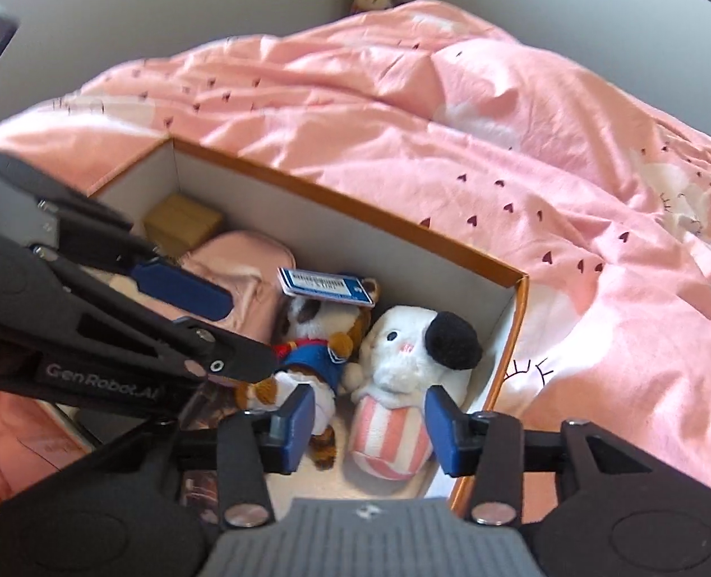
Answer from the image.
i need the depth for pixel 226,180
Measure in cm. I'd estimate 31.3 centimetres.
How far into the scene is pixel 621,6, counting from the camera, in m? Somewhere near 1.198 metres.
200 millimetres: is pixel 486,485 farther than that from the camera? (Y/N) N
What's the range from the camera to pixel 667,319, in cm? The camera is 26.5 centimetres from pixel 667,319.
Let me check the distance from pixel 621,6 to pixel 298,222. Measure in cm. It comes to 185.2 centimetres.
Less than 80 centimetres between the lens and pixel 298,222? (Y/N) Y
